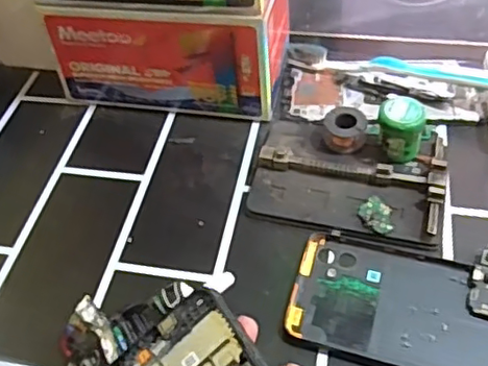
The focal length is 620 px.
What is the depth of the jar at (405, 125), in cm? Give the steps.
Edge pixels: (402, 95), (402, 164)
Actual span ≈ 4.8 cm
Apparent span = 164 − 95 = 69 px
Distance = focal length × actual span / apparent span = 620 × 4.8 / 69 = 43.1 cm
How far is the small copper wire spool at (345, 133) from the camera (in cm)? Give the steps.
Edge pixels: (343, 106), (343, 154)
Actual span ≈ 3.5 cm
Apparent span = 154 − 106 = 48 px
Distance = focal length × actual span / apparent span = 620 × 3.5 / 48 = 45.2 cm
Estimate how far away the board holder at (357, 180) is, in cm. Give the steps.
Edge pixels: (254, 168), (446, 194)
Actual span ≈ 13.6 cm
Apparent span = √((446 − 254)² + (194 − 168)²) = 194 px
Distance = focal length × actual span / apparent span = 620 × 13.6 / 194 = 43.5 cm
